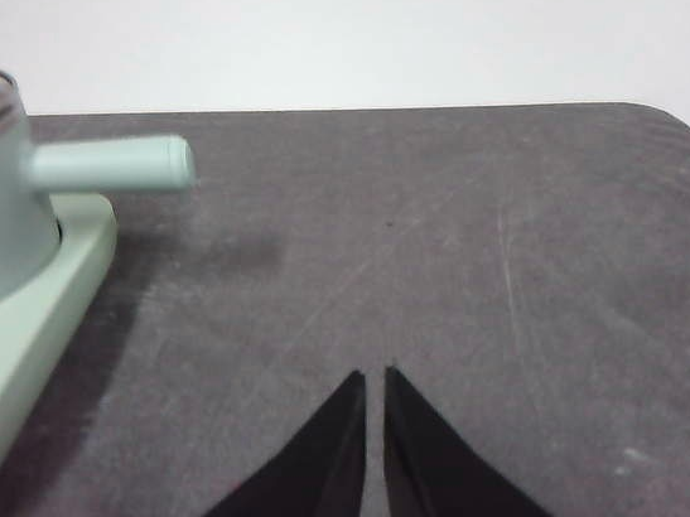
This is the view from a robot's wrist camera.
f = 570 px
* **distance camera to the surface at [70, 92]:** 27.6 in
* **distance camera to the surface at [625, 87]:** 27.9 in
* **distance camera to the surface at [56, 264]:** 13.0 in
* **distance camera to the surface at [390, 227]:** 18.5 in
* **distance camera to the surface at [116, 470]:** 11.0 in
